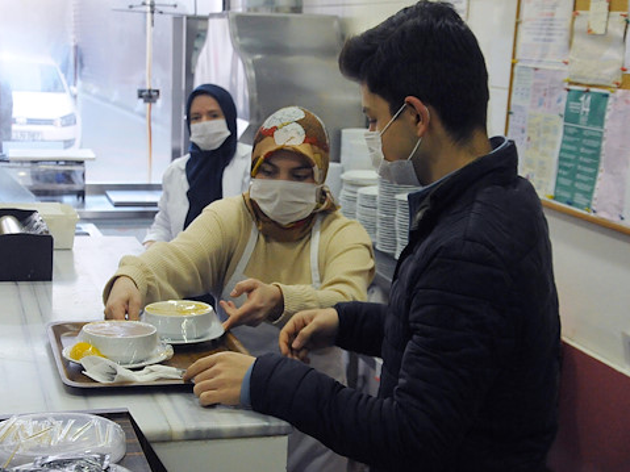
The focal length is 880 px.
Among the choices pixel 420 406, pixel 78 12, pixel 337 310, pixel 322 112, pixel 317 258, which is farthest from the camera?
pixel 78 12

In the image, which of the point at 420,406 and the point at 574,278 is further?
the point at 574,278

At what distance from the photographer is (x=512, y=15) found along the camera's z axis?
314cm

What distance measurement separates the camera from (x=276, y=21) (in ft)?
15.8

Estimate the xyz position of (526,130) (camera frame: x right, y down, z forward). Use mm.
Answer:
(731, -363, 3025)

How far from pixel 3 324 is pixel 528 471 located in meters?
1.23

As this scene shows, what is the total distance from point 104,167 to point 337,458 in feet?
13.7

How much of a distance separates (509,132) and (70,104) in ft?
12.0

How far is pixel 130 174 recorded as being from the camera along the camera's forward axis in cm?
622

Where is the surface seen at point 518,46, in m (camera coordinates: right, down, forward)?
(0.72, -0.67, 3.08)

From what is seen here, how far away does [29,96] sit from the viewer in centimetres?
585

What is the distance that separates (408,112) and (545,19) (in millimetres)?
1672

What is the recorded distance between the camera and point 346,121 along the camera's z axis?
181 inches

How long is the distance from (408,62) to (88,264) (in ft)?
5.09

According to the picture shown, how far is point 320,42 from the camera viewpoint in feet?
15.7

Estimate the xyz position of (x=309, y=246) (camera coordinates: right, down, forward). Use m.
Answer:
(-0.01, 0.03, 2.42)

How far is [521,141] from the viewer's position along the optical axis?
3066mm

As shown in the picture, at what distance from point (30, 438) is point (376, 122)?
751mm

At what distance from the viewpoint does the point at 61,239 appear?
2806 millimetres

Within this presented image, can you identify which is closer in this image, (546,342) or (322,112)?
(546,342)

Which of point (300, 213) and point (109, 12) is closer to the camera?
point (300, 213)

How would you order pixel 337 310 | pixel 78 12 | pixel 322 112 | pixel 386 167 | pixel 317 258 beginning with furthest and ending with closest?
pixel 78 12, pixel 322 112, pixel 317 258, pixel 337 310, pixel 386 167

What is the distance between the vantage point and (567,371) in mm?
2711
